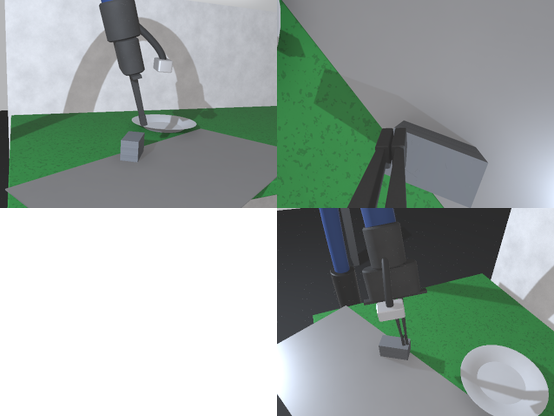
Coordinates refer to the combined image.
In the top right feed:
Which one is less deep in the scene, the surface at (500, 200) or the block at (442, 165)? Pretty sure it's the block at (442, 165).
What's the straight distance from the block at (442, 165) over to the surface at (552, 44)? Report lengths in inches. About 5.5 in, straight-line.
what is distance of the surface at (316, 67) to the camera
Report lengths in inches. It's 7.4 in away.
The surface at (355, 0) is how far from the camera? Report lengths in inches. That's 7.0 in.
How far into the scene is the surface at (308, 19), counting from the camera? Report lengths in inches. Estimated at 7.2 in.
Work out how far the surface at (535, 178) is from the camera's viewpoint. Report lengths in inches. About 6.6 in from the camera.
What's the depth to the surface at (310, 29)? Report lengths in inches. I'd estimate 7.3 in.
